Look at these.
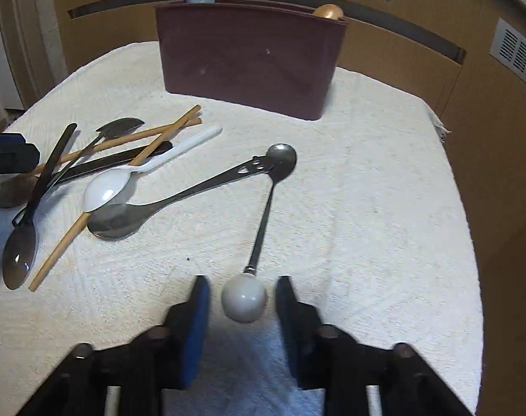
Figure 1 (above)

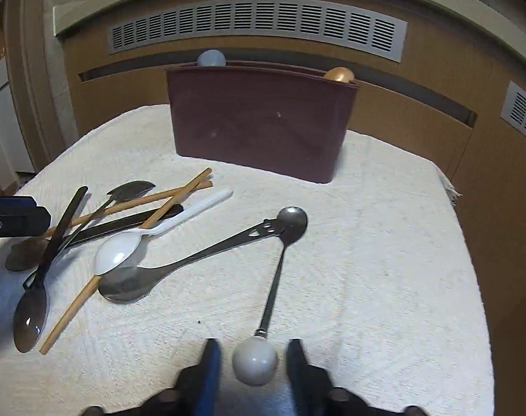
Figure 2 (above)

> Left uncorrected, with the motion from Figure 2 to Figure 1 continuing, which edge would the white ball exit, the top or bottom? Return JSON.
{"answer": "top"}
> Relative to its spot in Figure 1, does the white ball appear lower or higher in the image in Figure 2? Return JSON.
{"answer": "lower"}
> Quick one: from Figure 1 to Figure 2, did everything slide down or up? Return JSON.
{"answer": "down"}
